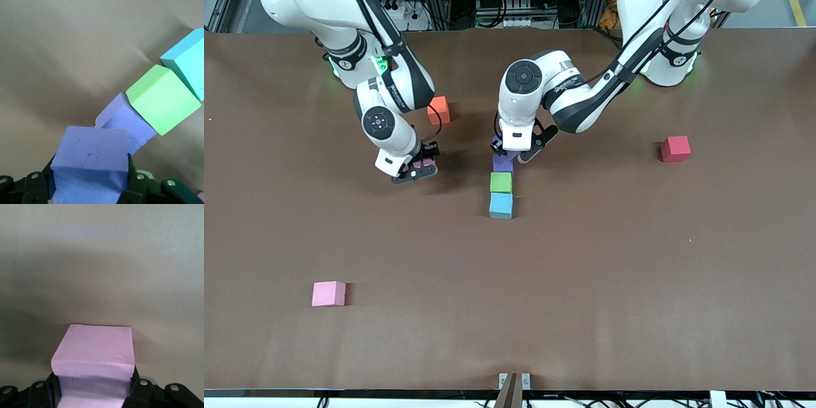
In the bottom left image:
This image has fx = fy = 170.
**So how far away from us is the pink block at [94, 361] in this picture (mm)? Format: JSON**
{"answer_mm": 115}

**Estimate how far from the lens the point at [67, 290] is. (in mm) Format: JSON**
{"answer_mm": 163}

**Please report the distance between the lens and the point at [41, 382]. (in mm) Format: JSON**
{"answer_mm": 116}

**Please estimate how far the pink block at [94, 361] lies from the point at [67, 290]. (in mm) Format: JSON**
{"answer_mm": 77}

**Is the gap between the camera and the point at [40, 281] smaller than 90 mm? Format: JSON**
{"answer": false}

